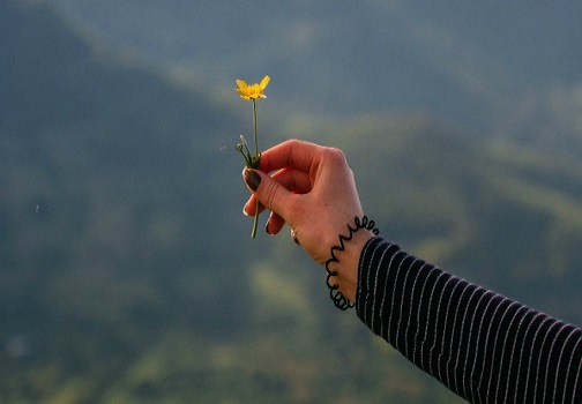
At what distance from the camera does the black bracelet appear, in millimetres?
851 millimeters

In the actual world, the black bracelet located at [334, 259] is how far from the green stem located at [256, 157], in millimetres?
106 millimeters

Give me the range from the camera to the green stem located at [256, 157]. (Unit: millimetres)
898 millimeters

